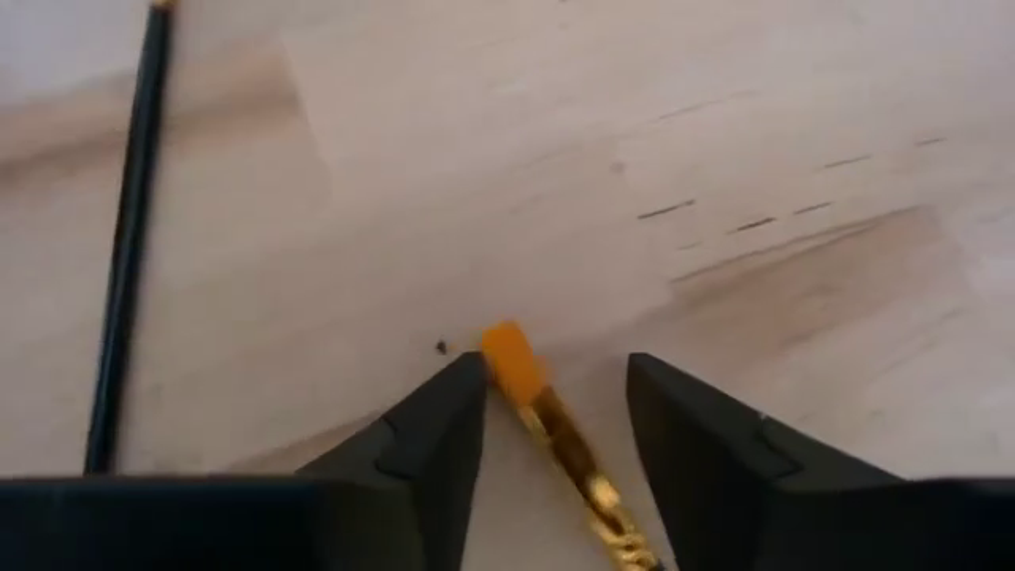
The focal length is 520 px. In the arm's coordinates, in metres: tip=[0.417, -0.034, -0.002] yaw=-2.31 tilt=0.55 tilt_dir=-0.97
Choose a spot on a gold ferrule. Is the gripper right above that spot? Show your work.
Gold ferrule: pixel (540, 411)
Where the gripper would land: (559, 380)
Error right in the picture ≈ -0.005 m
Error up in the picture ≈ -0.007 m
Picture right, in the arm's axes = (cos(yaw), sin(yaw)) = (cos(-2.31), sin(-2.31)) = (-0.674, -0.739)
Picture up, in the arm's axes = (-sin(yaw), cos(yaw)) = (0.739, -0.674)
Move = error right * picture right + error up * picture up = -0.005 * (-0.674, -0.739) + (-0.007) * (0.739, -0.674) = (-0.002, 0.008) m
Goal = tip + move = (0.417, -0.034) + (-0.002, 0.008) = (0.415, -0.026) m
Length of the move = sqrt((-0.002)^2 + 0.008^2) = 0.008 m
Lined up (within 0.02 m)? 0.008 < 0.02, so yes
